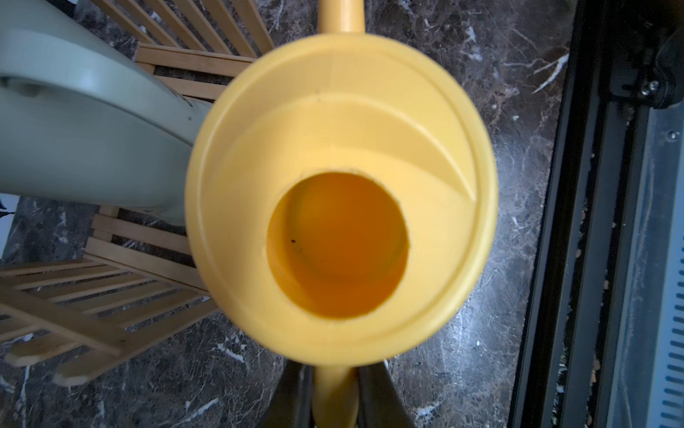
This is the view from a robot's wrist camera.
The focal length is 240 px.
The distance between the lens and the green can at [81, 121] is 13.8 cm.
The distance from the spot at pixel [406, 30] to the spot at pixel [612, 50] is 23.2 cm.
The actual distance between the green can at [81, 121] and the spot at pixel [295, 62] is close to 15.7 cm.
